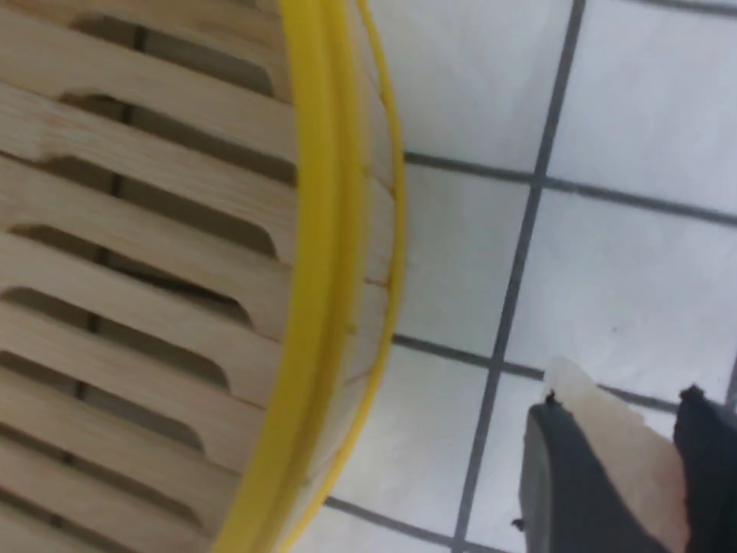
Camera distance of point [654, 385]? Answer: 6.0 in.
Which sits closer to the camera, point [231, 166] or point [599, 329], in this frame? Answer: Point [231, 166].
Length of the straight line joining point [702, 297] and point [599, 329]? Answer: 0.9 in.
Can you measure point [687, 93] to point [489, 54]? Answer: 1.7 in.
